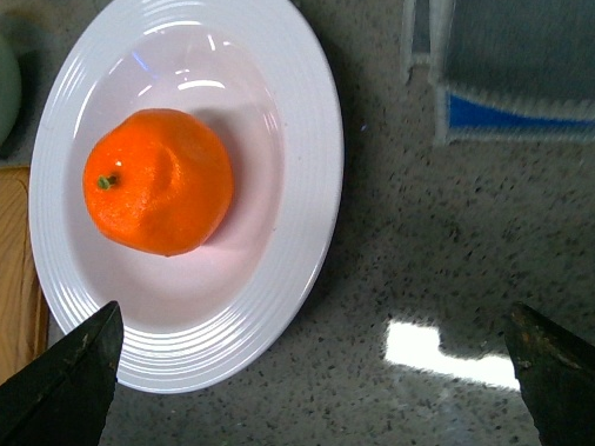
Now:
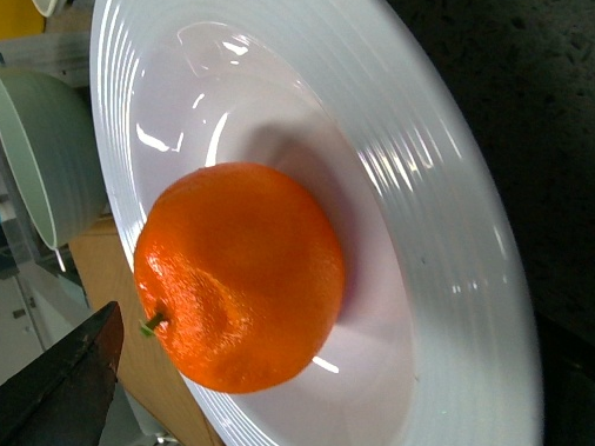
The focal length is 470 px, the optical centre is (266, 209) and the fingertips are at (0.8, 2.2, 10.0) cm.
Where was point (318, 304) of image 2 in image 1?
[219, 199]
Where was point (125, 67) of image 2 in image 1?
[125, 36]
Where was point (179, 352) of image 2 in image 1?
[116, 206]
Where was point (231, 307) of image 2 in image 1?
[176, 176]
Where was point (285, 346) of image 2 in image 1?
[192, 218]
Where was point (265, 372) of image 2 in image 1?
[171, 235]
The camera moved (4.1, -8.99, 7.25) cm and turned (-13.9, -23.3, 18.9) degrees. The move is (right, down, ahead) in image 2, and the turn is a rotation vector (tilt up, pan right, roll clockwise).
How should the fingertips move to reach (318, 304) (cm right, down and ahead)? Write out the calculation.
Same point in image 1: (219, 199)
Lens distortion: small
With the camera's turn undone = (219, 199) rotated by (13.9, 23.3, -18.9) degrees = (393, 64)
Disparity in y = 64 - 304 = -240 px
Pixels from centre = 64 - 209 = -145 px
Depth = (focal length * move down - pixels from centre * move ahead) / disparity = (470 * (-8.99) - (-145) * 7.25) / (-240) = (-4225.3 - (-1051.25)) / (-240) = -3174.05 / (-240) = 13.2 cm
Right of the camera = (x - centre x) * depth / focal length = (318 - 266) * 13.2 / 470 = 1.5 cm
Down from the camera = (y - centre y) * depth / focal length = (304 - 209) * 13.2 / 470 = 2.7 cm
From the fingertips = (right, down, depth) - fingertips = (1.5, 2.7, 13.2) - (0.8, 2.2, 10.0) = (0.7, 0.5, 3.2) cm
Between the fingers? no
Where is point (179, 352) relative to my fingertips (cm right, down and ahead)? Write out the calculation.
Same point in image 1: (116, 206)
Lens distortion: small
With the camera's turn undone = (116, 206) rotated by (13.9, 23.3, -18.9) degrees = (297, 110)
Disparity in y = 110 - 352 = -242 px
Pixels from centre = 110 - 209 = -99 px
Depth = (focal length * move down - pixels from centre * move ahead) / disparity = (470 * (-8.99) - (-99) * 7.25) / (-242) = (-4225.3 - (-717.75)) / (-242) = -3507.55 / (-242) = 14.5 cm
Right of the camera = (x - centre x) * depth / focal length = (179 - 266) * 14.5 / 470 = -2.7 cm
Down from the camera = (y - centre y) * depth / focal length = (352 - 209) * 14.5 / 470 = 4.4 cm
From the fingertips = (right, down, depth) - fingertips = (-2.7, 4.4, 14.5) - (0.8, 2.2, 10.0) = (-3.5, 2.2, 4.5) cm
Between the fingers? no
